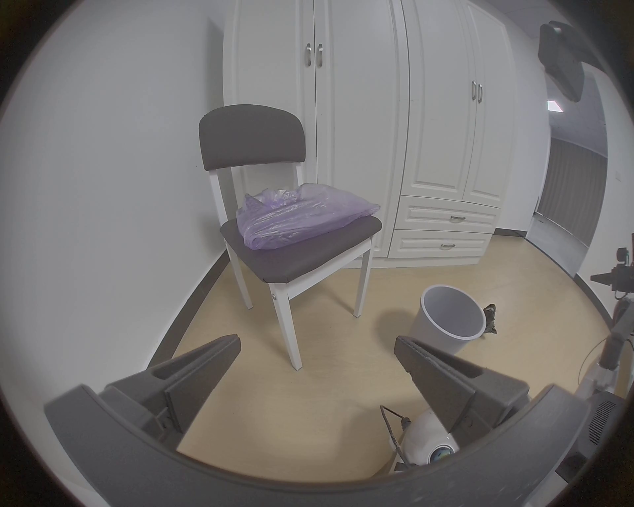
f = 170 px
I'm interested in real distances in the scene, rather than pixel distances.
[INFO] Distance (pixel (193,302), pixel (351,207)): 82.0 centimeters
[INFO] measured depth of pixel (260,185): 73.6 centimeters
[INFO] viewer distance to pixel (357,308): 68.2 centimeters
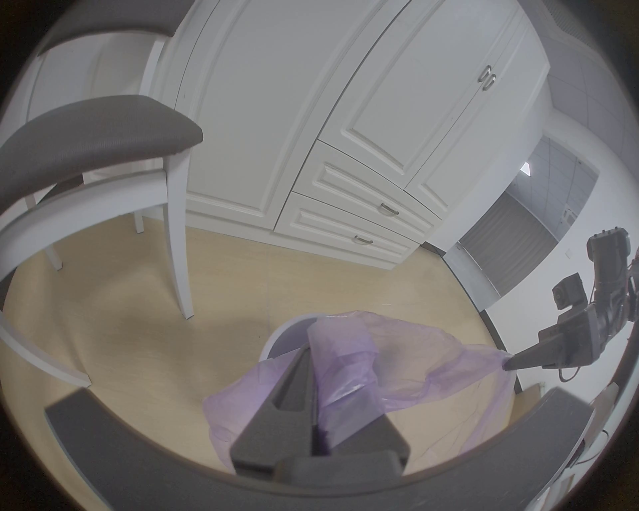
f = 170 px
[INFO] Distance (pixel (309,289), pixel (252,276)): 21.8 centimeters
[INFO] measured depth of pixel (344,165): 50.5 centimeters
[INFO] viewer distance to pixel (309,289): 65.3 centimeters
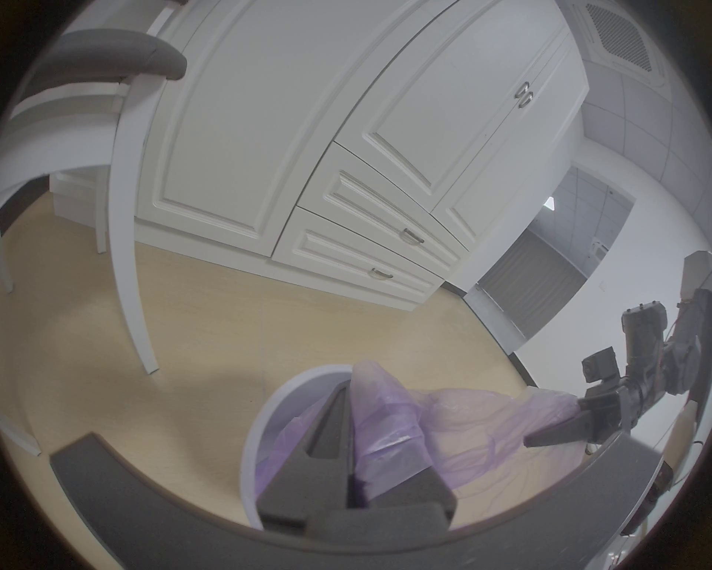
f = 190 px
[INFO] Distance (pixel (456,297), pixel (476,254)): 56.8 centimeters
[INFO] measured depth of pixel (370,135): 39.2 centimeters
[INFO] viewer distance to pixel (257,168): 36.5 centimeters
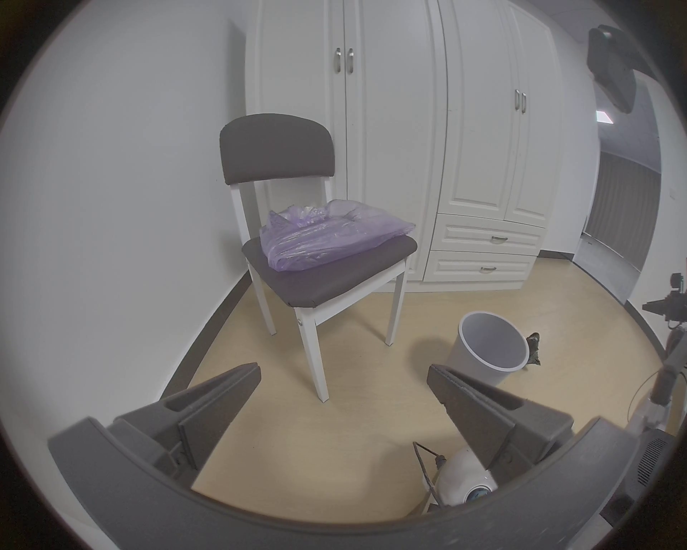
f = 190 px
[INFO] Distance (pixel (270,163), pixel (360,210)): 29.9 centimeters
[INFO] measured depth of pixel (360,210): 47.8 centimeters
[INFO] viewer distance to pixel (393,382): 56.8 centimeters
